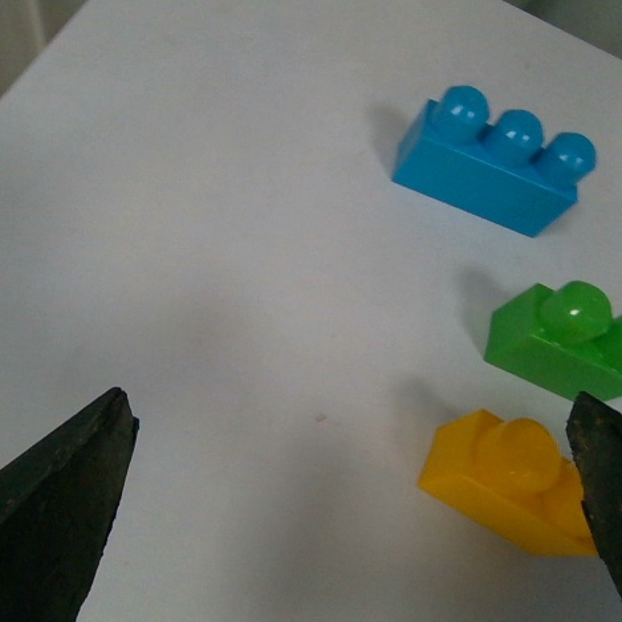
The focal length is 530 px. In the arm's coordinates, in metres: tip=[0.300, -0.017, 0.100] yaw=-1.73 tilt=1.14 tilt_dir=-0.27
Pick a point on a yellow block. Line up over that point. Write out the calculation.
Yellow block: pixel (505, 479)
Spot straight below the gripper: (237, 538)
Gap right in the image ≈ 0.088 m
Gap up in the image ≈ 0.016 m
Image right, in the arm's axes = (cos(yaw), sin(yaw)) = (cos(-1.73), sin(-1.73)) = (-0.159, -0.987)
Image up, in the arm's axes = (-sin(yaw), cos(yaw)) = (0.987, -0.159)
Move = gap right * image right + gap up * image up = 0.088 * (-0.159, -0.987) + 0.016 * (0.987, -0.159) = (0.002, -0.089) m
New position = tip + move = (0.300, -0.017) + (0.002, -0.089) = (0.302, -0.106) m
Length of the move = sqrt(0.002^2 + (-0.089)^2) = 0.089 m
Lined up before moving (within 0.02 m)? 0.089 >= 0.02, so no
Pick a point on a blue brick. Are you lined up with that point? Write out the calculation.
Blue brick: pixel (495, 166)
Spot straight below the gripper: (237, 538)
Gap right in the image ≈ 0.112 m
Gap up in the image ≈ 0.177 m
Image right, in the arm's axes = (cos(yaw), sin(yaw)) = (cos(-1.73), sin(-1.73)) = (-0.159, -0.987)
Image up, in the arm's axes = (-sin(yaw), cos(yaw)) = (0.987, -0.159)
Move = gap right * image right + gap up * image up = 0.112 * (-0.159, -0.987) + 0.177 * (0.987, -0.159) = (0.157, -0.139) m
New position = tip + move = (0.300, -0.017) + (0.157, -0.139) = (0.457, -0.156) m
Length of the move = sqrt(0.157^2 + (-0.139)^2) = 0.210 m
Lined up (within 0.02 m)? 0.210 >= 0.02, so no
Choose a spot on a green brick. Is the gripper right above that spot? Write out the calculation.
Green brick: pixel (576, 337)
Spot straight below the gripper: (237, 538)
Gap right in the image ≈ 0.136 m
Gap up in the image ≈ 0.082 m
Image right, in the arm's axes = (cos(yaw), sin(yaw)) = (cos(-1.73), sin(-1.73)) = (-0.159, -0.987)
Image up, in the arm's axes = (-sin(yaw), cos(yaw)) = (0.987, -0.159)
Move = gap right * image right + gap up * image up = 0.136 * (-0.159, -0.987) + 0.082 * (0.987, -0.159) = (0.059, -0.147) m
New position = tip + move = (0.300, -0.017) + (0.059, -0.147) = (0.359, -0.164) m
Length of the move = sqrt(0.059^2 + (-0.147)^2) = 0.158 m
Lined up (within 0.02 m)? 0.158 >= 0.02, so no
